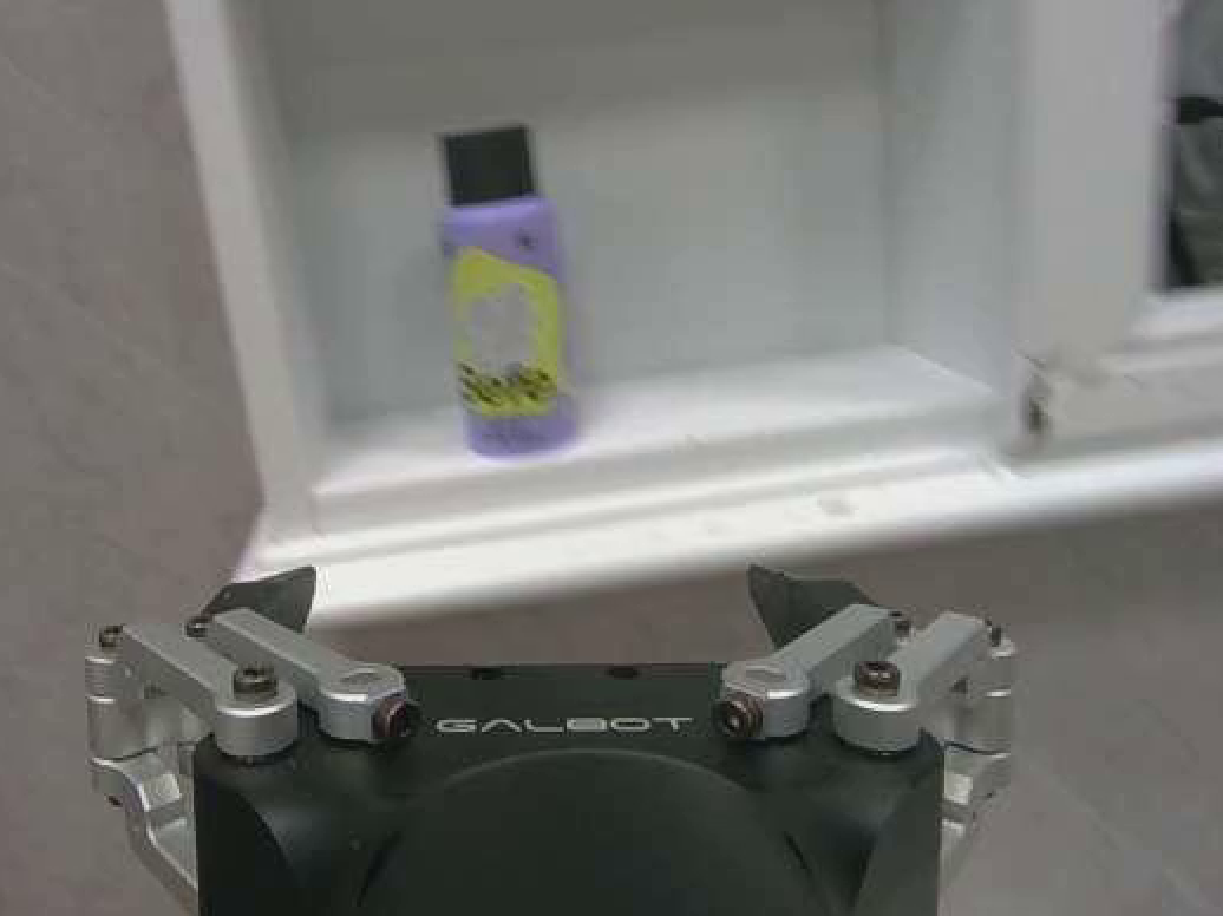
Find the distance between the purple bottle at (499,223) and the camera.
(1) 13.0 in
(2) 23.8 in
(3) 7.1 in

(1)

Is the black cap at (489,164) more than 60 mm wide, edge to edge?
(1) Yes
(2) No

(2)

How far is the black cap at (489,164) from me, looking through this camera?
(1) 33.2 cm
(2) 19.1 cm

(1)

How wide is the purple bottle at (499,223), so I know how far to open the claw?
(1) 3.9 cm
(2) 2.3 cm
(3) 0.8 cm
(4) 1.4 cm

(1)

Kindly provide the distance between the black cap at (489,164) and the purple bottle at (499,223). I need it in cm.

2.2 cm

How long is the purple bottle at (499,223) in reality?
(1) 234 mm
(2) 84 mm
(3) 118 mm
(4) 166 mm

(3)

